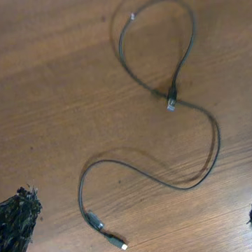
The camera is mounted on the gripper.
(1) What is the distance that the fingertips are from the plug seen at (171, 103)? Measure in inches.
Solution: 11.3
